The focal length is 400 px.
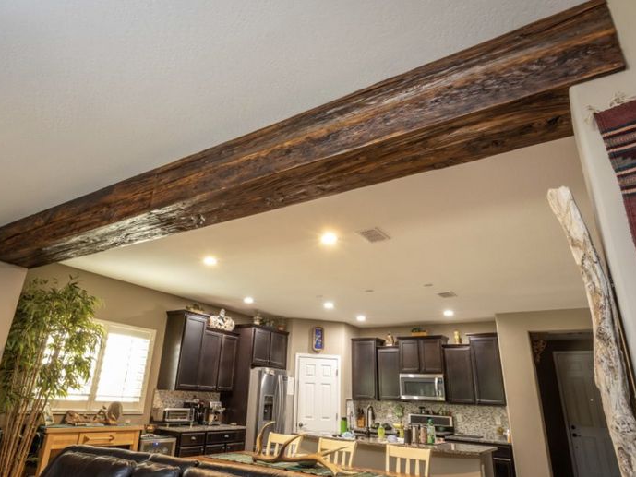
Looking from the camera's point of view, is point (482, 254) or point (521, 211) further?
point (482, 254)

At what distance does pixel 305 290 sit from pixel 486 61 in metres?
4.22

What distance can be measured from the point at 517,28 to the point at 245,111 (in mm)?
1321

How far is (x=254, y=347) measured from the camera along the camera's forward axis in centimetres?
654

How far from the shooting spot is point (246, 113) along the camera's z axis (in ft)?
7.07

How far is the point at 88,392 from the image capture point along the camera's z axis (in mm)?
4792

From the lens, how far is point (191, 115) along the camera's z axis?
7.14 ft

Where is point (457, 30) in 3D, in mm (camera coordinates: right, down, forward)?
(574, -856, 1641)

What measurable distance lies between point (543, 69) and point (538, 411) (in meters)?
5.95

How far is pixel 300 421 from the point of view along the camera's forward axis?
703cm

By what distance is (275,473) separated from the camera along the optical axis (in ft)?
8.04

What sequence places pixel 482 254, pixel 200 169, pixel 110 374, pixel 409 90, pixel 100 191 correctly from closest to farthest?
pixel 409 90, pixel 200 169, pixel 100 191, pixel 482 254, pixel 110 374

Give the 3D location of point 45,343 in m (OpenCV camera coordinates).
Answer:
(-2.67, 1.03, 3.89)

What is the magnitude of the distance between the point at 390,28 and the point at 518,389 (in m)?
6.15

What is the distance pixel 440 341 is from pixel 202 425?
14.0 ft

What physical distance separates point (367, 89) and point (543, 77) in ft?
2.51

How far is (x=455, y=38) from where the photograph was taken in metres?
1.68

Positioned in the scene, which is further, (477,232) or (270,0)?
(477,232)

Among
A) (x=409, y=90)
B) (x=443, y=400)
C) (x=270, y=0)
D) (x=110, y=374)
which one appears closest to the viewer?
(x=270, y=0)

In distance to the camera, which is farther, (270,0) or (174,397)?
(174,397)

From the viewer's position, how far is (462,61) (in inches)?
67.6

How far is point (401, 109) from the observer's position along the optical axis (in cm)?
182

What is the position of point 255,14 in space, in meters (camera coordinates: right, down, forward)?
(-0.25, -0.89, 1.57)
